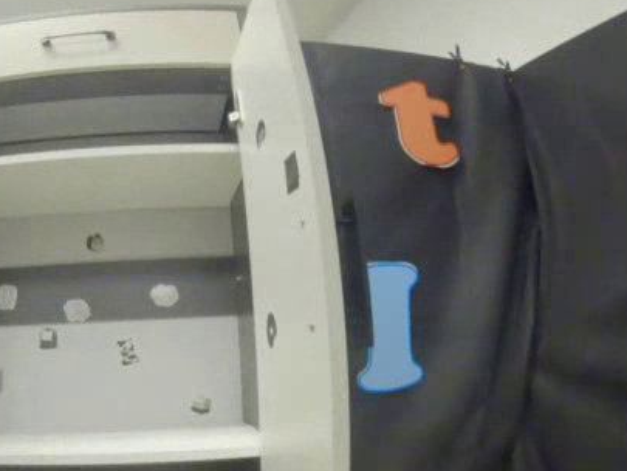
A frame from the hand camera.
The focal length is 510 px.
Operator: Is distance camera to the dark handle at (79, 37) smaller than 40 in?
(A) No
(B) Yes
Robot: B
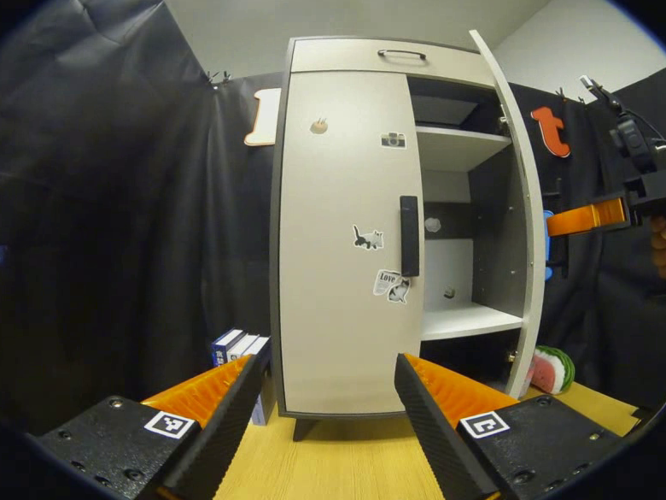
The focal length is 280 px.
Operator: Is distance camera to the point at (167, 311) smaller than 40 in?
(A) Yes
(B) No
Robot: A
